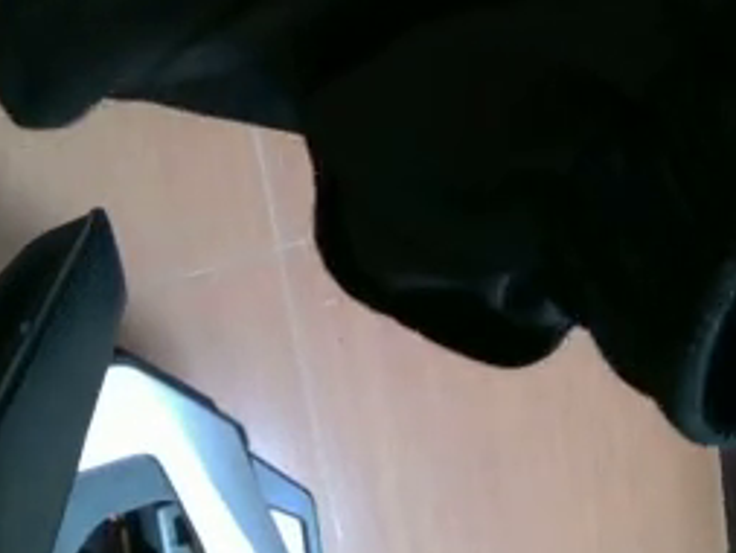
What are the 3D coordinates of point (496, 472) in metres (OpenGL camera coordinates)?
(0.206, -0.314, -1.525)

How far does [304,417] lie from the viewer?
1316mm

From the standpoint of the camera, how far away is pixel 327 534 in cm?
135.9

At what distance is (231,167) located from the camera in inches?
47.62

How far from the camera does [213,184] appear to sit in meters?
1.20

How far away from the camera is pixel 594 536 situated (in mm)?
1669

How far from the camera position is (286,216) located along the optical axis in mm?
1261

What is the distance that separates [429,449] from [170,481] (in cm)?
58.5

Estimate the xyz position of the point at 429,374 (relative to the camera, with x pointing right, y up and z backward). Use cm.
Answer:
(9.2, -14.5, -142.5)

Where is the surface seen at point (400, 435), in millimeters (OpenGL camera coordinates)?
(48, -233, -1408)

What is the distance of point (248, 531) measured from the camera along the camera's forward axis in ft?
3.20

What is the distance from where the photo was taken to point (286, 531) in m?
1.04

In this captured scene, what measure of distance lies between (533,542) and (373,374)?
1.518 ft

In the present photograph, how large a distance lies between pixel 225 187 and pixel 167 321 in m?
0.18

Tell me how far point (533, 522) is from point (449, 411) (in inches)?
11.23

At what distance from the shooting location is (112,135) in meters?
1.12

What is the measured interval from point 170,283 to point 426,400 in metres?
0.45

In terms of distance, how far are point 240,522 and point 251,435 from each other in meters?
0.31
